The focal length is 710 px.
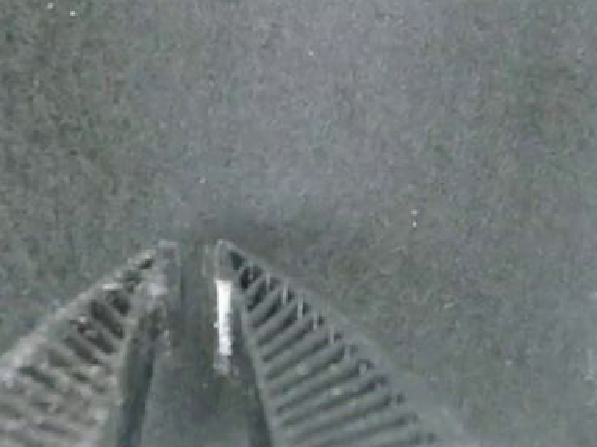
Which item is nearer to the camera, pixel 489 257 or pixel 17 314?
pixel 17 314

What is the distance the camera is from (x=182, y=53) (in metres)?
0.148

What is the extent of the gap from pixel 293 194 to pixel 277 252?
1.3 cm

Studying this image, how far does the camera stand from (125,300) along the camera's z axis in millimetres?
112

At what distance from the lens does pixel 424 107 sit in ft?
0.542

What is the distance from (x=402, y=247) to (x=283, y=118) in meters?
0.040

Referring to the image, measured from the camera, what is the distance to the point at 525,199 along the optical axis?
173 millimetres

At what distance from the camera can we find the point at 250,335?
0.109 m

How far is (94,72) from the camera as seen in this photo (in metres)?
0.142

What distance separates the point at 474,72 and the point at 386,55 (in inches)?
0.87

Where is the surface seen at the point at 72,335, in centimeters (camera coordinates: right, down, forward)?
(-3.3, 1.6, 10.2)

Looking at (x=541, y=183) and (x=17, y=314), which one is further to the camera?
(x=541, y=183)

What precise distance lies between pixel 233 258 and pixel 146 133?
0.038 metres

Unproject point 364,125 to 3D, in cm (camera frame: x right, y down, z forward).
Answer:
(1.5, -2.2, 16.1)

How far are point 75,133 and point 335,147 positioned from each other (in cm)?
5.7

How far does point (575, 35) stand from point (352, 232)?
2.94 inches

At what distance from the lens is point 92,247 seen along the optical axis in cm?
14.1

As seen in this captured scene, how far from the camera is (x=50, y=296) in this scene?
0.451ft

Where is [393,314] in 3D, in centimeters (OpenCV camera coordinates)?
(2.1, 2.0, 16.4)

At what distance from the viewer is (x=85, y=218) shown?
0.140 meters
